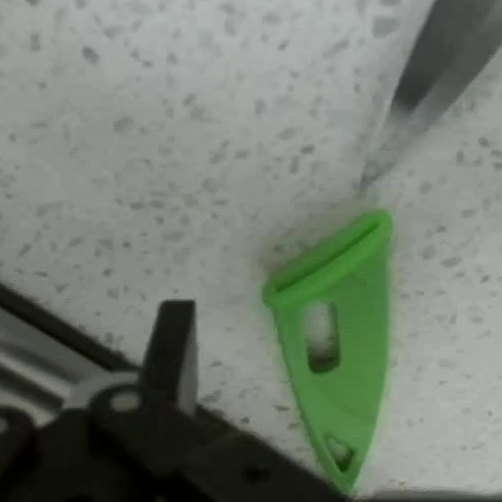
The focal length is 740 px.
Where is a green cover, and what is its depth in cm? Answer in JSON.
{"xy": [333, 276], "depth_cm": 16.3}
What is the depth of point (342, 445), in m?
0.204
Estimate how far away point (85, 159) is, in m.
0.143
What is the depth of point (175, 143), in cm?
14.3
